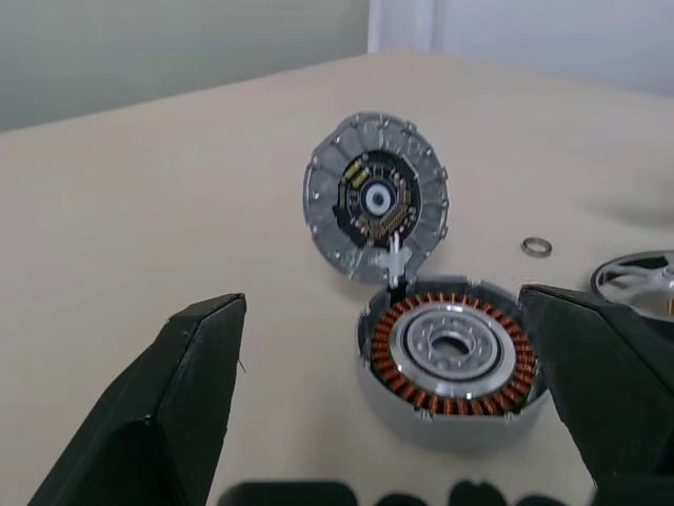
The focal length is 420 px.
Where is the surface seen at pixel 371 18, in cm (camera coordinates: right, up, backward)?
(7.5, 51.4, -89.7)

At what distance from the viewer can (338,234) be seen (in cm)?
19.1

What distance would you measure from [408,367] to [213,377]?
0.103 meters

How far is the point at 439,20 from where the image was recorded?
0.826 meters

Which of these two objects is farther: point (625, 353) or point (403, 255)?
point (403, 255)

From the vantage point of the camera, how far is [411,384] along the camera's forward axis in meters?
0.162

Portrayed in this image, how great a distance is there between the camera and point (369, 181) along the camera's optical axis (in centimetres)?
20.0

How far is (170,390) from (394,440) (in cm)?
11.9

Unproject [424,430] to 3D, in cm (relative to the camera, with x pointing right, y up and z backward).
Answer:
(3.2, -6.5, -15.2)

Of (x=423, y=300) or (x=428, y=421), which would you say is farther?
(x=423, y=300)

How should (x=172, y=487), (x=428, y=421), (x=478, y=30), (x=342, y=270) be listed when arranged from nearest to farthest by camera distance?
(x=172, y=487) < (x=428, y=421) < (x=342, y=270) < (x=478, y=30)

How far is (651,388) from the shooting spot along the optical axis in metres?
0.062

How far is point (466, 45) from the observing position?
33.23 inches

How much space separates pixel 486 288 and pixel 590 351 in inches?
4.82

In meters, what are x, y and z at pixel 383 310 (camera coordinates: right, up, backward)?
(0.022, -0.026, -0.198)

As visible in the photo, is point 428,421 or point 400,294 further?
point 400,294

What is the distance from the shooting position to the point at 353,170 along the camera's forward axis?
0.195 metres

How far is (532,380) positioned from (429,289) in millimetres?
61

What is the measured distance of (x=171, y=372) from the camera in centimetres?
6.6

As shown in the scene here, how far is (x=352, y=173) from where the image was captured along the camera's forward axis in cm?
19.5

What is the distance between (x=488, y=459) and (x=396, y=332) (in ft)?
0.195

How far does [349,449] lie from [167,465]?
10.7cm

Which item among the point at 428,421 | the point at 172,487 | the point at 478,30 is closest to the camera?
the point at 172,487
